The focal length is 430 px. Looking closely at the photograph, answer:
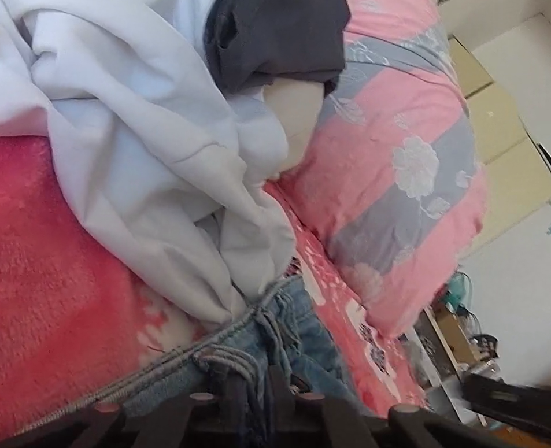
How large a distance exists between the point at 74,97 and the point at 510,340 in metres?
2.810

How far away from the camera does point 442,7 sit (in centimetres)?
188.2

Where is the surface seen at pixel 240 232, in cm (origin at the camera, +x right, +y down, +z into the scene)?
(-2.0, 0.5, 24.6)

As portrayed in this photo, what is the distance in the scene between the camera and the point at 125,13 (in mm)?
177

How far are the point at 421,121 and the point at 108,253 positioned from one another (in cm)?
72.2

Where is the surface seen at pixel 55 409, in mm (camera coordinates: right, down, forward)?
(-59, 49, 97)

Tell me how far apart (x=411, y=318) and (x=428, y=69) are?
0.542 meters

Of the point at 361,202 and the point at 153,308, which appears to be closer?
the point at 153,308

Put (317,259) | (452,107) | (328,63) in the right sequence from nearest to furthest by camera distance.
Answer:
(328,63), (317,259), (452,107)

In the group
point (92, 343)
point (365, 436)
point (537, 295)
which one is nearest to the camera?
point (365, 436)

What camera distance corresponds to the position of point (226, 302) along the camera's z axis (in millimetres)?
212

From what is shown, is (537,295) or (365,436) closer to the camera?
(365,436)

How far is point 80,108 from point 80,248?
0.056 meters

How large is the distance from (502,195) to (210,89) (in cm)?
225.3

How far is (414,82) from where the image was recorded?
745mm

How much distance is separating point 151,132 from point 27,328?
0.311 feet

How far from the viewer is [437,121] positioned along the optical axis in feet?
2.585

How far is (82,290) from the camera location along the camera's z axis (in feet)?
0.450

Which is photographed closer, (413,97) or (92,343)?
(92,343)

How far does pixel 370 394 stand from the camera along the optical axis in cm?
52.5

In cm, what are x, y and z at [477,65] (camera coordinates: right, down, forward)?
(114.4, -92.5, 215.0)

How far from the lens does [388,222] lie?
0.798 meters

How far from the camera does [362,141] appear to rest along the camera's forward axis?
0.739 m
